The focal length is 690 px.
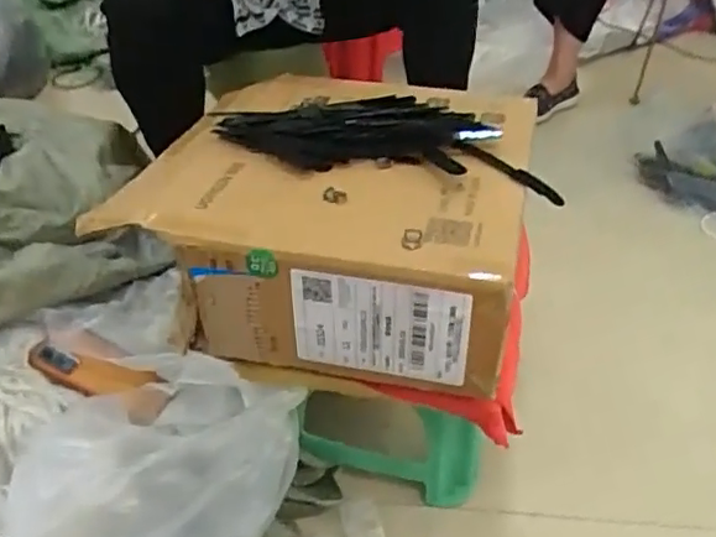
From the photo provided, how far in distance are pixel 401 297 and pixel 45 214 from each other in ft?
2.018

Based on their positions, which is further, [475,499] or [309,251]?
[475,499]

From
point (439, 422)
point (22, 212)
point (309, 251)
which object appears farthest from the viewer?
point (22, 212)

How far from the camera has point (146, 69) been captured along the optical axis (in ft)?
4.083

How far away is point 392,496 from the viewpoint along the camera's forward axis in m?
0.792

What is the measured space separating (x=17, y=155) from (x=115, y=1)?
29.7 centimetres

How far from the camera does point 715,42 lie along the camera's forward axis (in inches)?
76.25

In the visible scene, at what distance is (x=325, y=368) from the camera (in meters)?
0.635

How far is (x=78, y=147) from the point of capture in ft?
3.420

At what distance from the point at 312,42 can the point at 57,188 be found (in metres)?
0.496

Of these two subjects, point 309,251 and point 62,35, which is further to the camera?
point 62,35

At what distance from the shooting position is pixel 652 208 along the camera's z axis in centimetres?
127.7

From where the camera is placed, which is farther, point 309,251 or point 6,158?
point 6,158

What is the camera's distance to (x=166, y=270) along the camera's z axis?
0.955m

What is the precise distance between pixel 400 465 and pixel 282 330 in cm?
24.6

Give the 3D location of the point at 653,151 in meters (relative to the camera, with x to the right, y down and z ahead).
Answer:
(0.607, -0.240, 1.382)

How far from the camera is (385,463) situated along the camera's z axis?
764mm

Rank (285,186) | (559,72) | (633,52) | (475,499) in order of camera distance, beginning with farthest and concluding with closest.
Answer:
1. (633,52)
2. (559,72)
3. (475,499)
4. (285,186)

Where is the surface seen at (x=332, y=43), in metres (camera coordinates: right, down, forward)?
(-0.046, -0.399, 1.223)

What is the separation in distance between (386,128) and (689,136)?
0.902 metres

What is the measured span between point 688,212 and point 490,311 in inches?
35.47

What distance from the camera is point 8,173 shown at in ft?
3.349

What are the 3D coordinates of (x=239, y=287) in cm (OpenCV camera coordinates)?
(-10.1, 1.6, 59.3)
